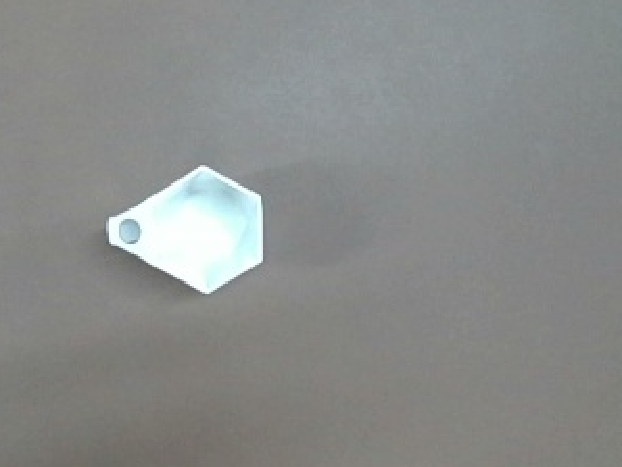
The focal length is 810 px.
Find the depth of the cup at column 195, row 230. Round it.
Around 0.64m.
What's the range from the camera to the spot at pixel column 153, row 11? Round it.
It's 0.63m away.
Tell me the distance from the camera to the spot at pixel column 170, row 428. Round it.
About 0.66m from the camera.
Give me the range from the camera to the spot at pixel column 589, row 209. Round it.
It's 0.67m away.
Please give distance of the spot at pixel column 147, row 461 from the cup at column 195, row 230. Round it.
About 0.20m apart.
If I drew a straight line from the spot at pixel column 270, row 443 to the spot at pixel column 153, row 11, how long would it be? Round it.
Roughly 0.36m in a straight line.
